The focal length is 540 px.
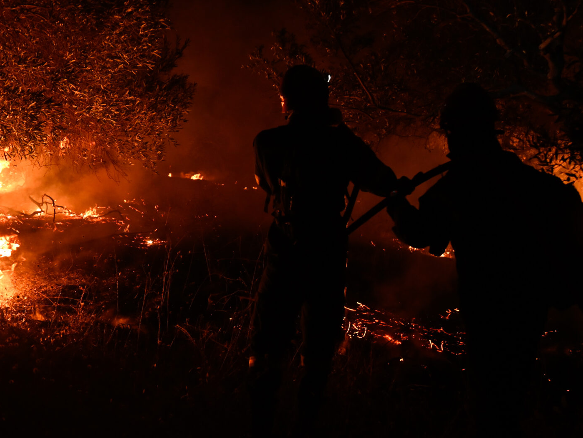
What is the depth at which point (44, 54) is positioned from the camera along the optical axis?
749 centimetres

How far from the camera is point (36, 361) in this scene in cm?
424

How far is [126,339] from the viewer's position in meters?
5.12

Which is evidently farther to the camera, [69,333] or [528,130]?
[528,130]

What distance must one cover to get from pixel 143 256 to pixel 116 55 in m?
4.34

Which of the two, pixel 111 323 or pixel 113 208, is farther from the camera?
pixel 113 208

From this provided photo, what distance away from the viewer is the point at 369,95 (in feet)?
28.9

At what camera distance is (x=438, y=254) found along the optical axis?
283cm

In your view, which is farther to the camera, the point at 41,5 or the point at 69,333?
the point at 41,5

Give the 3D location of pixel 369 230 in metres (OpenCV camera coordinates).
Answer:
(2.57, 0.39, 18.40)

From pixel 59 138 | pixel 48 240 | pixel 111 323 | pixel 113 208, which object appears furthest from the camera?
pixel 113 208

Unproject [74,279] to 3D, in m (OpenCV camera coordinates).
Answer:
(-3.55, 0.99, 8.50)

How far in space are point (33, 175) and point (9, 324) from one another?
1181 centimetres

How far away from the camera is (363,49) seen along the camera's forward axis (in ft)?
30.9

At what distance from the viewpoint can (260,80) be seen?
20801mm

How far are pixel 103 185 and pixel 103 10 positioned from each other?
915cm

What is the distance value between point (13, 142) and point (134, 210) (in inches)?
293

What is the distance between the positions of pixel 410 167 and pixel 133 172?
10.6m

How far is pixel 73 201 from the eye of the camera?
1575cm

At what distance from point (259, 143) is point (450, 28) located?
775cm

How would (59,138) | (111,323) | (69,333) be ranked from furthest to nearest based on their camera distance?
(59,138)
(111,323)
(69,333)

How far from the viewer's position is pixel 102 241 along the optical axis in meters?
11.6

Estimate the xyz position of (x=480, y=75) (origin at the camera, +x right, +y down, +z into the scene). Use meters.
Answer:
(2.98, -2.29, 8.92)
